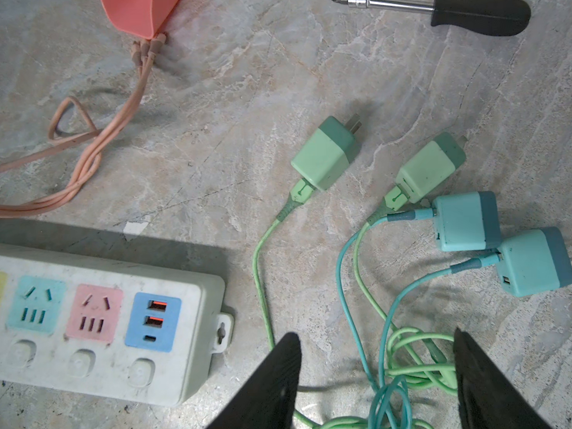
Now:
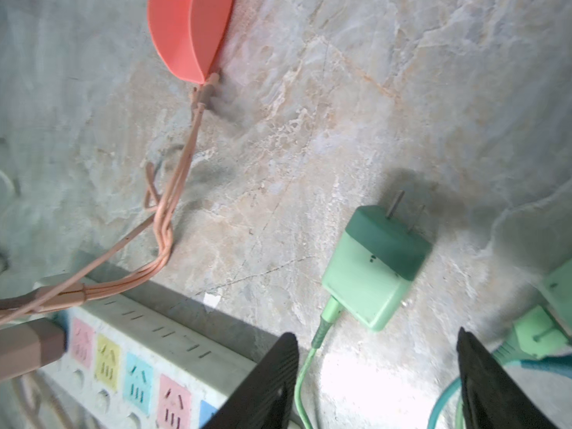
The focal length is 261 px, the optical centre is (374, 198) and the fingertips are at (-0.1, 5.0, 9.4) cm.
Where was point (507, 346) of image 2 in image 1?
[380, 210]
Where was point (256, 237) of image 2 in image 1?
[196, 168]
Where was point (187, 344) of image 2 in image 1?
[107, 262]
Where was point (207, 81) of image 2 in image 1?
[156, 38]
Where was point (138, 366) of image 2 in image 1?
[39, 287]
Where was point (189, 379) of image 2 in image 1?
[122, 278]
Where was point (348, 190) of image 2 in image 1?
[283, 132]
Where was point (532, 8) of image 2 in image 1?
[393, 46]
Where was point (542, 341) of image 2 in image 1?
[396, 200]
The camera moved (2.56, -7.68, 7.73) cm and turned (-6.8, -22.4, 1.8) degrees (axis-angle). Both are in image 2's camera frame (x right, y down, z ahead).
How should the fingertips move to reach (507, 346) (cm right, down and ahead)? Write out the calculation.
Same point in image 1: (380, 210)
Lens distortion: small
With the camera's turn undone = (380, 210) rotated by (6.8, 22.4, -1.8) degrees = (489, 176)
Parallax in y = 176 - 346 = -170 px
Pixels from centre = 176 - 198 = -22 px
Depth = (focal length * move down - pixels from centre * move ahead) / parallax = (261 * (-7.68) - (-22) * 7.73) / (-170) = (-2004.48 - (-170.06)) / (-170) = -1834.42 / (-170) = 10.8 cm
Right of the camera ≈ 5.5 cm
Down from the camera ≈ 5.8 cm
Offset = (right, down, depth) - fingertips = (5.5, 5.8, 10.8) - (-0.1, 5.0, 9.4) = (5.6, 0.8, 1.4) cm
Between the fingers? no
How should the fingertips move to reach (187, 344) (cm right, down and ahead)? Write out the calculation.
Same point in image 1: (107, 262)
Lens distortion: small
With the camera's turn undone = (107, 262) rotated by (6.8, 22.4, -1.8) degrees = (266, 223)
Parallax in y = 223 - 344 = -121 px
Pixels from centre = 223 - 198 = 25 px
Depth = (focal length * move down - pixels from centre * move ahead) / parallax = (261 * (-7.68) - 25 * 7.73) / (-121) = (-2004.48 - 193.25) / (-121) = -2197.73 / (-121) = 18.2 cm
Right of the camera ≈ -13.2 cm
Down from the camera ≈ 9.6 cm
Offset = (right, down, depth) - fingertips = (-13.2, 9.6, 18.2) - (-0.1, 5.0, 9.4) = (-13.1, 4.6, 8.8) cm
Between the fingers? no
